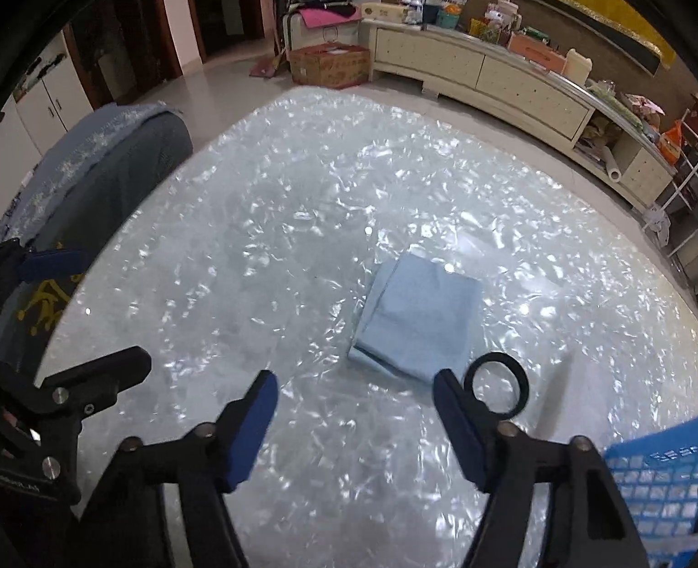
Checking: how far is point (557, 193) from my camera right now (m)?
0.245 metres
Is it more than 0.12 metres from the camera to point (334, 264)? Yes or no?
yes
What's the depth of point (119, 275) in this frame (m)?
0.195 metres
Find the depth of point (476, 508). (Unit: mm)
117 millimetres
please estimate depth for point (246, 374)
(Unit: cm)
16.0 centimetres
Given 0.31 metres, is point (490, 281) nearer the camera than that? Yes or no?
yes
